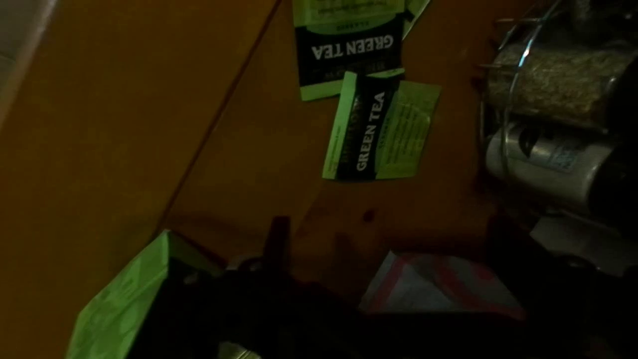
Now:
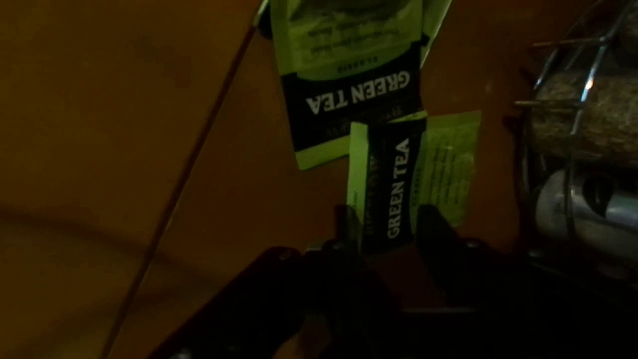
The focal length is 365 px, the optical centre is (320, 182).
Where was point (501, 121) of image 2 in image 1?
[468, 81]
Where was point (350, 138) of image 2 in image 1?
[342, 82]
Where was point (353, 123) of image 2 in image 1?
[346, 71]
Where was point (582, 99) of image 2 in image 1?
[519, 65]
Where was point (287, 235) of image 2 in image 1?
[293, 148]
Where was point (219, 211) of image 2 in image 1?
[247, 123]
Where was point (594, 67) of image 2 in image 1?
[531, 40]
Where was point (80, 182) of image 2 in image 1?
[157, 90]
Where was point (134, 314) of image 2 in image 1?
[184, 190]
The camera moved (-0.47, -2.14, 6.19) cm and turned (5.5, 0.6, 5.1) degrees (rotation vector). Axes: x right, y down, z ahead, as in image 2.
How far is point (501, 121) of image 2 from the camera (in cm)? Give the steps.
Match in image 1: (468, 81)
Lens distortion: small
Without the rotation = (468, 81) rotated by (-5.5, -0.6, -5.1) degrees = (452, 106)
Shift in x = 452 − 501 = -49 px
Pixels from centre = 452 − 320 = 132 px
Depth = (focal length × move right − pixels from centre × move ahead) ÷ shift = (365 × (-0.47) − 132 × 6.19) ÷ (-49) = (-171.55 − 817.08) ÷ (-49) = -988.63 ÷ (-49) = 20.2 cm
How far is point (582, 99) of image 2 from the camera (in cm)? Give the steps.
Match in image 1: (519, 65)
Lens distortion: small
Without the rotation = (519, 65) rotated by (-5.5, -0.6, -5.1) degrees = (499, 87)
Shift in x = 499 − 582 = -83 px
Pixels from centre = 499 − 320 = 179 px
Depth = (focal length × move right − pixels from centre × move ahead) ÷ shift = (365 × (-0.47) − 179 × 6.19) ÷ (-83) = (-171.55 − 1108.01) ÷ (-83) = -1279.56 ÷ (-83) = 15.4 cm
